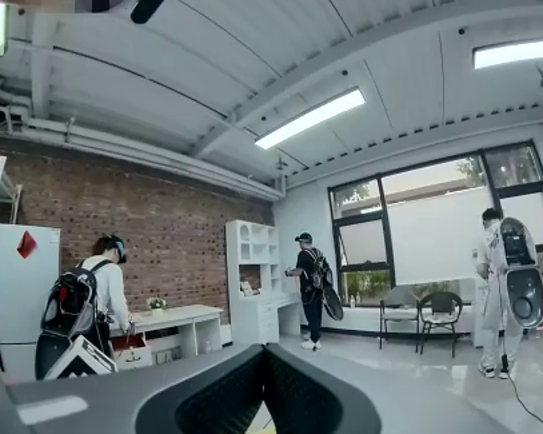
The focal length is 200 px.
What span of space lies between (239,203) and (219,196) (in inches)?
16.59

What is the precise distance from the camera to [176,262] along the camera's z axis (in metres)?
2.356

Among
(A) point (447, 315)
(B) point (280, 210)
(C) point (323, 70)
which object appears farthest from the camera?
(B) point (280, 210)

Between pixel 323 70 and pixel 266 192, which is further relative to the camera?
pixel 266 192

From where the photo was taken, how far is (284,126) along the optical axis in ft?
6.379

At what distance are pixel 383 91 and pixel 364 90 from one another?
219 mm

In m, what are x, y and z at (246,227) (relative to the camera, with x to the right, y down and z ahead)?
(-0.383, 0.158, 3.028)

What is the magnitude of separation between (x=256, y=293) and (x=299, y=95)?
109.04 inches

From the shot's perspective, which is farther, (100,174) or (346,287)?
(346,287)

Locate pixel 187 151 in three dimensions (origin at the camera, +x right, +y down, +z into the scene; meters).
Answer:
(-1.214, -0.978, 2.795)

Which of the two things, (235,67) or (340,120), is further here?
(340,120)

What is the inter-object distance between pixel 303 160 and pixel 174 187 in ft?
6.863

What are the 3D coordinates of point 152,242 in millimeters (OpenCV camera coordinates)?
(-1424, 276, 2184)

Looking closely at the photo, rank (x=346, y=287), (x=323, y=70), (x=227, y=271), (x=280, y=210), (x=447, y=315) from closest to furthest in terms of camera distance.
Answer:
1. (x=323, y=70)
2. (x=447, y=315)
3. (x=227, y=271)
4. (x=346, y=287)
5. (x=280, y=210)

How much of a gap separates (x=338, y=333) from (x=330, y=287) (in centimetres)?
101.4

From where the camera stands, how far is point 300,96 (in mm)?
2013

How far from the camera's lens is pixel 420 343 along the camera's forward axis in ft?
6.346

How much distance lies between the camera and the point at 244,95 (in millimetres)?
1948

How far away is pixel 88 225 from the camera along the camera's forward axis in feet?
5.477

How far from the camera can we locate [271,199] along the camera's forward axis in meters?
3.939

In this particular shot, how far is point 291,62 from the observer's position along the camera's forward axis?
63.22 inches

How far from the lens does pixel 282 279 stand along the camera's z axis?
3.429 meters

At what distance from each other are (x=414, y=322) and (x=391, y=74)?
2988 millimetres
